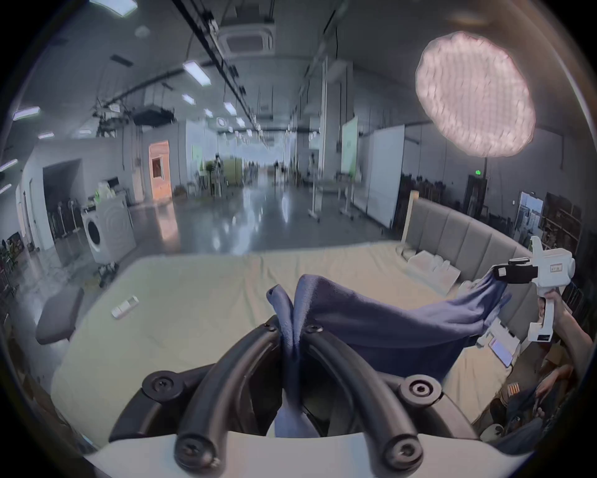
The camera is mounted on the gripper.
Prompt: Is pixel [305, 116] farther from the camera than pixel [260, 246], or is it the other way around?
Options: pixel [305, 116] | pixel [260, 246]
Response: pixel [305, 116]

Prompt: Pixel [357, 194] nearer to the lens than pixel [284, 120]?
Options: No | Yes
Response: Yes

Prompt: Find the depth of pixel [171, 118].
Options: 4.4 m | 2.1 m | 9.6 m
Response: 4.4 m

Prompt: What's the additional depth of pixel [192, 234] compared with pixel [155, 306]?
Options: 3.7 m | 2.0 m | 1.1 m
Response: 2.0 m

